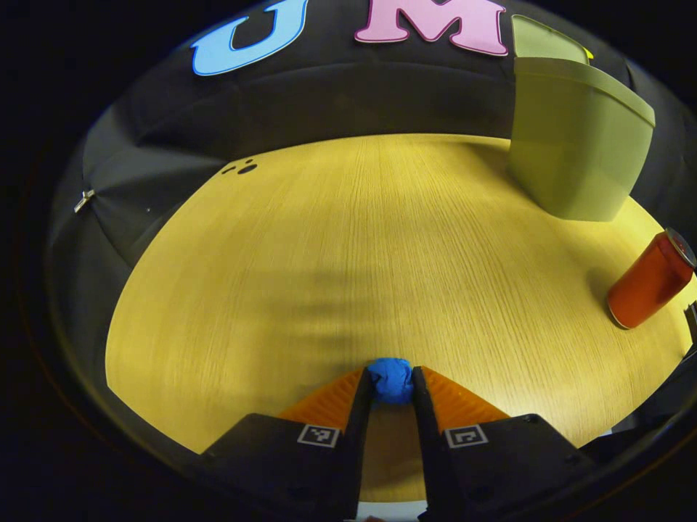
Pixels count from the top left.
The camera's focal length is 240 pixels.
distance camera the point at (286, 259)
Give it in inches. 9.4in
What's the as-the-crow-flies distance from the point at (276, 328) to the point at (284, 113) (inches)? 21.7in
The point at (239, 250) vs the point at (352, 184), which is nearer the lens? the point at (239, 250)
Tell me the distance between the point at (286, 259) and the point at (352, 184). Give it in inches. 6.8in
The point at (476, 179) and the point at (276, 328): which one is nearer to the camera? the point at (276, 328)
I'd like to know the distance between the point at (239, 250) and the point at (476, 179). Give it in inches. 14.2in
